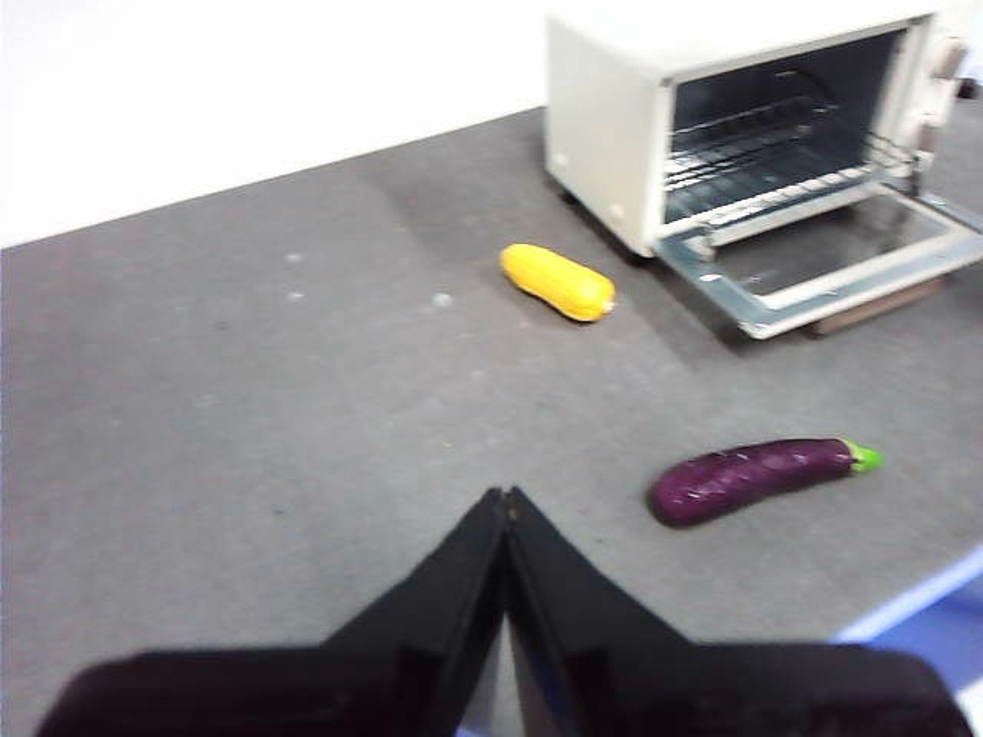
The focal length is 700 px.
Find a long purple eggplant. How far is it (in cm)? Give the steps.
Position in the image: (745, 478)
Endpoints: (752, 443), (768, 496)
Apparent size = sqrt((768 - 752)^2 + (496 - 443)^2) = 55 px
Actual size ≈ 3.6 cm
Depth = focal length * actual size / apparent size = 700 * 3.6 / 55 = 45.8 cm
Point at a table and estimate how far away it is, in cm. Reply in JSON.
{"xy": [232, 399], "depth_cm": 59.3}
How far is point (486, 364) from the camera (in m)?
0.608
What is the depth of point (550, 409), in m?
0.565
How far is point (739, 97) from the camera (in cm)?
76.2
